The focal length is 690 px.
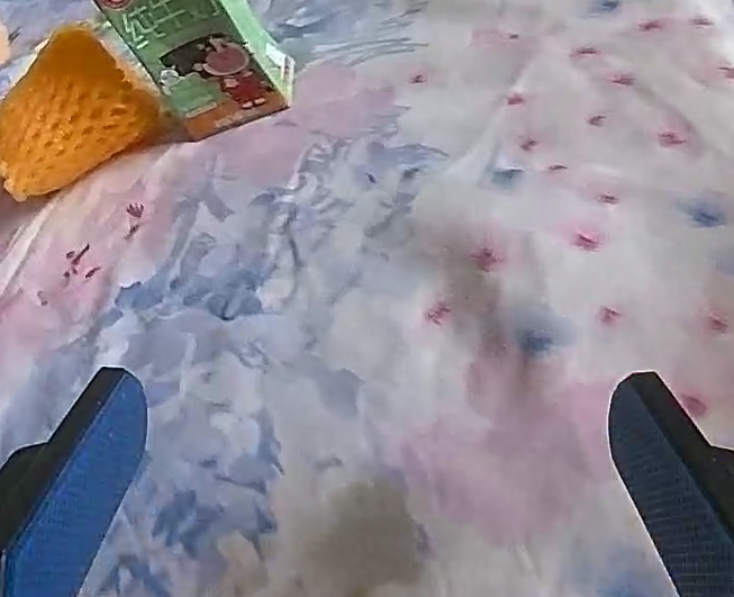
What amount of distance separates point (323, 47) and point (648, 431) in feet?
0.76

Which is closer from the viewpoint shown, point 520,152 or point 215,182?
point 520,152

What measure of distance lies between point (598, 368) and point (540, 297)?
2.5 centimetres

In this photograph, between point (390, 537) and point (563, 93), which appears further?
point (563, 93)

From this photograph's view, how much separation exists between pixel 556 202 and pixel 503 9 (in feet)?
0.35

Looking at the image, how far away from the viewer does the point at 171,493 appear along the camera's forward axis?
180mm

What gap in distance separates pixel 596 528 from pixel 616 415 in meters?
0.03

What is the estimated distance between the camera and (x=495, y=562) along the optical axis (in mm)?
136

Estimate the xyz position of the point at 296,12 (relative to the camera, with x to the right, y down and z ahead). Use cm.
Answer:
(-3.5, -13.6, 31.2)

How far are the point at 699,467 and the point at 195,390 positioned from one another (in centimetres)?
14.8

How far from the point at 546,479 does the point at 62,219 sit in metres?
0.24

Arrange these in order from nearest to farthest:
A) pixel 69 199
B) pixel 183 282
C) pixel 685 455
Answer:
pixel 685 455, pixel 183 282, pixel 69 199

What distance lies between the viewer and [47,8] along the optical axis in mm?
689

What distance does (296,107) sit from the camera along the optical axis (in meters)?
0.26

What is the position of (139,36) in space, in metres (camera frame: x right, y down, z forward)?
(-0.088, -0.098, 0.242)

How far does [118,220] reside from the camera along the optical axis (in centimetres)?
27.0

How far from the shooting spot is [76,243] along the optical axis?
0.27 metres

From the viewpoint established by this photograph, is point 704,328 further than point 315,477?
No

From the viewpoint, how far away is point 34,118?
27.0 centimetres

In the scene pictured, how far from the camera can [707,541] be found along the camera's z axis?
78 mm

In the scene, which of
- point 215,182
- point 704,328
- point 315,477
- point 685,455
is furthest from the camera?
point 215,182

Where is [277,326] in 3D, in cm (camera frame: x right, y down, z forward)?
(-2.6, 0.8, 20.2)

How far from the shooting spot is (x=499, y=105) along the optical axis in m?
0.22
